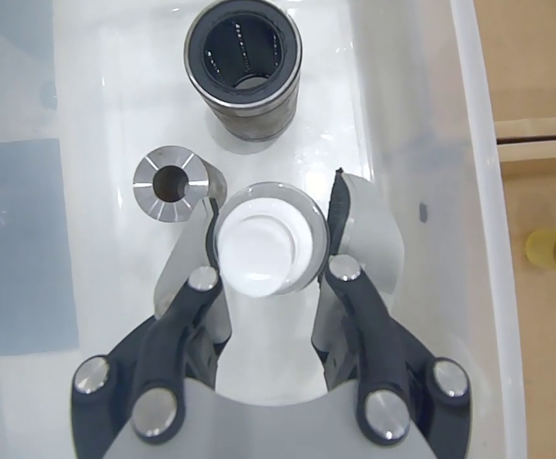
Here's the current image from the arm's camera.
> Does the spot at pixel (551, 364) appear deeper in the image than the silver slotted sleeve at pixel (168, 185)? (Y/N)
Y
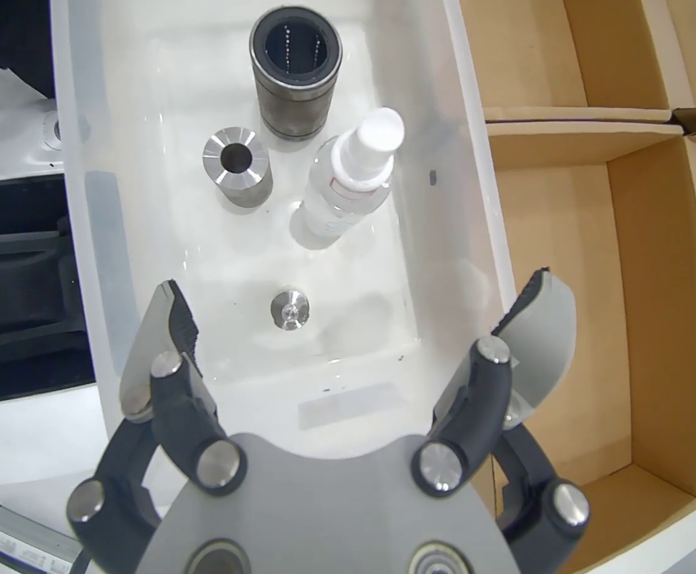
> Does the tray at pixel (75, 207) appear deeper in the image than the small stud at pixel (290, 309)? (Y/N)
N
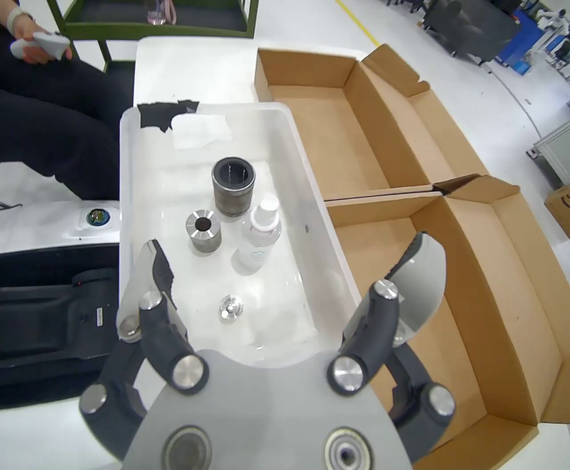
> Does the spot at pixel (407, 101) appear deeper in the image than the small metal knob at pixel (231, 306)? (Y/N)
Y
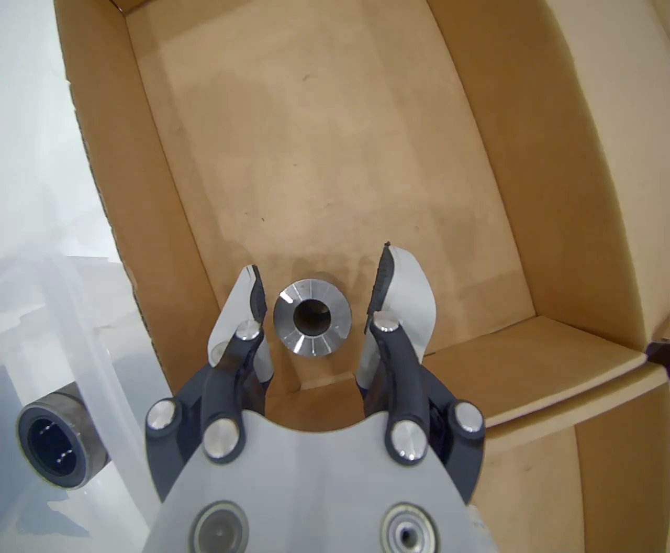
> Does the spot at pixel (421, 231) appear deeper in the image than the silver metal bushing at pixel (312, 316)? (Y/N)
Y
